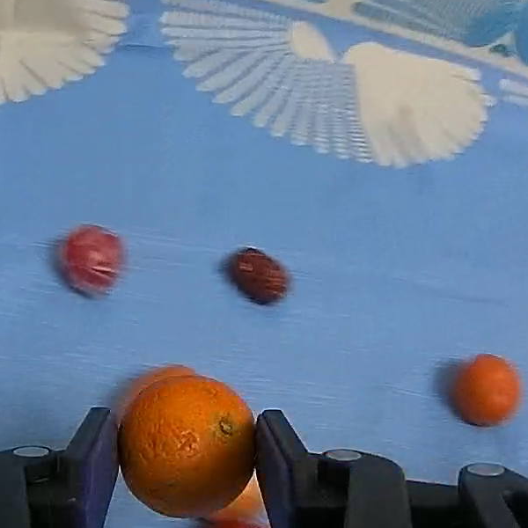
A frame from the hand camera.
Where is the red fruit at (89,255) relative to the bare orange at (187,434) in the image, left or right?
=> Left
Does the red fruit at (89,255) come in wider than 20 mm? (yes/no)
=> Yes
Look at the bare orange at (187,434). Is the red fruit at (89,255) closer to the camera than that, or farther?
=> Farther
In the photo, compared with the red fruit at (89,255), is the bare orange at (187,434) down or up?
=> Down
